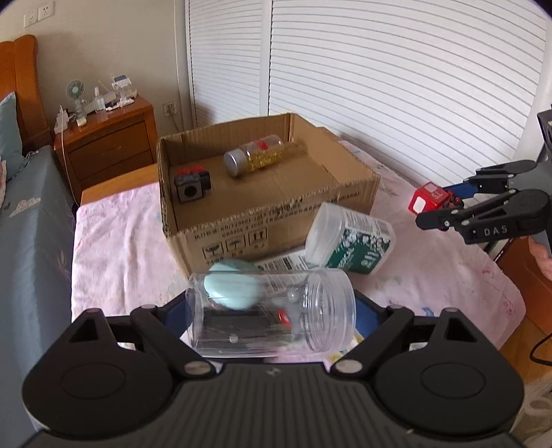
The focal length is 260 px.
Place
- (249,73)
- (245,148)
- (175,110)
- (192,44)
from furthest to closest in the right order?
(175,110), (192,44), (249,73), (245,148)

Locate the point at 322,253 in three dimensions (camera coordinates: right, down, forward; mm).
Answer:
(50, 23, 259)

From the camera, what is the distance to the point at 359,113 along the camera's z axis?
22.91 inches

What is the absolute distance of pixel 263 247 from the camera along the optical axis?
282 millimetres

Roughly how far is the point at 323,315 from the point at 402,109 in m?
0.55

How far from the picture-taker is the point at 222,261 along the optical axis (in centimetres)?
26.4

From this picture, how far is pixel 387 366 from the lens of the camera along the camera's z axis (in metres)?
0.06

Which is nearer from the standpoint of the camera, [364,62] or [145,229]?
[145,229]

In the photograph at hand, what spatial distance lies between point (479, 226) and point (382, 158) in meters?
0.49

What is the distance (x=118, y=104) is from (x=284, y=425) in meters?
1.34

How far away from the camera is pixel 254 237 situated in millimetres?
265

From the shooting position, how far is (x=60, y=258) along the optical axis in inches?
20.71

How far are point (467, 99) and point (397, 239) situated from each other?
345mm

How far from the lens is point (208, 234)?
0.23 meters

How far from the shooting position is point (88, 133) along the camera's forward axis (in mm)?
797

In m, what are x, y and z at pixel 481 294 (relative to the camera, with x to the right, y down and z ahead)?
(0.282, 0.086, 0.257)

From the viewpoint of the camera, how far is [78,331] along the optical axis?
0.07 meters

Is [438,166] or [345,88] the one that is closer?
[438,166]

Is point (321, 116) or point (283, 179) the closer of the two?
point (283, 179)

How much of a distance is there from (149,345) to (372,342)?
0.07m

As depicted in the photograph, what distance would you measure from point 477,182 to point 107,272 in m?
0.46

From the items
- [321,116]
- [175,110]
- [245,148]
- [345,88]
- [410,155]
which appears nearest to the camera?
[245,148]

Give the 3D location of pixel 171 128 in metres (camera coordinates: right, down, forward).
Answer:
(-0.644, -0.653, 1.445)
